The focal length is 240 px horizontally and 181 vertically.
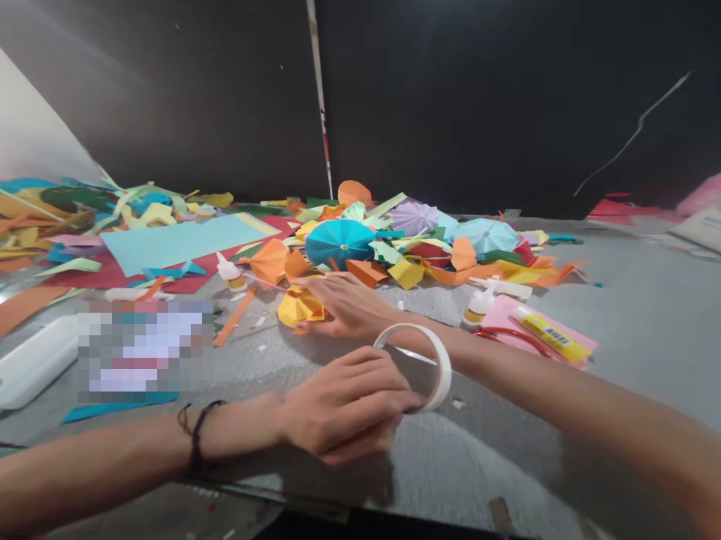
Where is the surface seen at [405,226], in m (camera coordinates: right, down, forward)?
(0.102, -0.133, 0.550)

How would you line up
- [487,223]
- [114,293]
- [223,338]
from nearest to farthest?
[223,338] → [114,293] → [487,223]

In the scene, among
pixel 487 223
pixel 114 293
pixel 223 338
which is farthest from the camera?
pixel 487 223

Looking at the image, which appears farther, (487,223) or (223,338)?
(487,223)

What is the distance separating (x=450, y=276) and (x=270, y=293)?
327 millimetres

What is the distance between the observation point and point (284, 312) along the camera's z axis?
38.6 centimetres

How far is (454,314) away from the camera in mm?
398

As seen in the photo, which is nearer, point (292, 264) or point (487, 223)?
point (292, 264)

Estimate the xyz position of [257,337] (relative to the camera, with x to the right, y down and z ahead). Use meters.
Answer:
(-0.150, 0.130, 0.356)

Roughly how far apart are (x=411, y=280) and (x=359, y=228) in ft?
0.533

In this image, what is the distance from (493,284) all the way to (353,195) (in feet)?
1.615

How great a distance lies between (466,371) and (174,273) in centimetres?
54.7

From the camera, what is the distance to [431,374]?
0.306 m

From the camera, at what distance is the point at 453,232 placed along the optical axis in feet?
1.890

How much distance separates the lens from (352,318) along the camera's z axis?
0.285 metres

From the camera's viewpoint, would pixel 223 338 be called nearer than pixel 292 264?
Yes

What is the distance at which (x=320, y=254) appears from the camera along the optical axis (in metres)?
0.457

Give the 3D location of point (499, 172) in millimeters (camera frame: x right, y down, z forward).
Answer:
(878, -820, 1511)

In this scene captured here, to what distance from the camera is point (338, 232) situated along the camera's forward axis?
0.455 metres

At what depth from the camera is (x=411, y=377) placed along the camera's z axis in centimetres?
30.4

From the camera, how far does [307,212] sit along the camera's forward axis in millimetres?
677

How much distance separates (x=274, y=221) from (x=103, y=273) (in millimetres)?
391

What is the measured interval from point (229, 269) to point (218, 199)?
0.582 meters
